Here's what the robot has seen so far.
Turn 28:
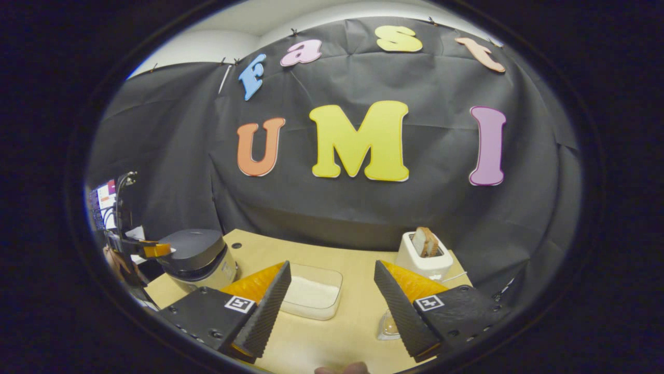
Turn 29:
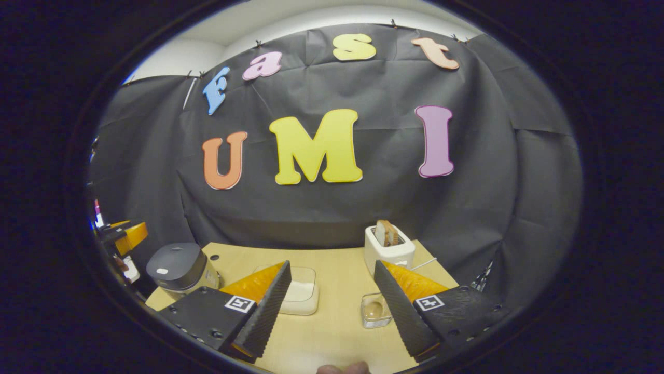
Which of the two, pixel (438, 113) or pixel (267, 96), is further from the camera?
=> pixel (267, 96)
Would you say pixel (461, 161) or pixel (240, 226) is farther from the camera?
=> Pixel (240, 226), it's more distant.
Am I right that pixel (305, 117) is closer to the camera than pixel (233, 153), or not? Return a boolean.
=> True
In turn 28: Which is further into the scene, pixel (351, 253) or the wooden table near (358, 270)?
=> I think pixel (351, 253).
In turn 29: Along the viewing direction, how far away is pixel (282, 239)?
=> Its depth is about 0.776 m.
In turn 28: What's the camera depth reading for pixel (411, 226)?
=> 0.559 m, roughly.
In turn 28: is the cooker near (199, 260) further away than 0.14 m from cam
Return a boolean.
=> True
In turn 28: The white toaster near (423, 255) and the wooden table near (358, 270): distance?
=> Somewhere around 0.248 m.
